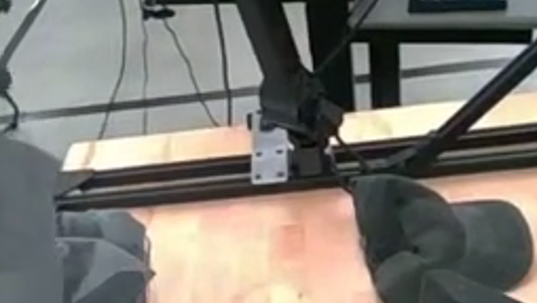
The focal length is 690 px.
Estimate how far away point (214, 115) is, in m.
2.750
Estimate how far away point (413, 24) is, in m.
1.163
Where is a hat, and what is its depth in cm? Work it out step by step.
Location: (426, 232)
Opposite edges: (363, 254), (518, 210)
Apparent size = √((518 − 363)² + (254 − 210)²) = 161 px
Physical size ≈ 18.9 cm
Depth = focal length × physical size / apparent size = 690 × 18.9 / 161 = 81.0 cm
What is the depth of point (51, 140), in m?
2.802
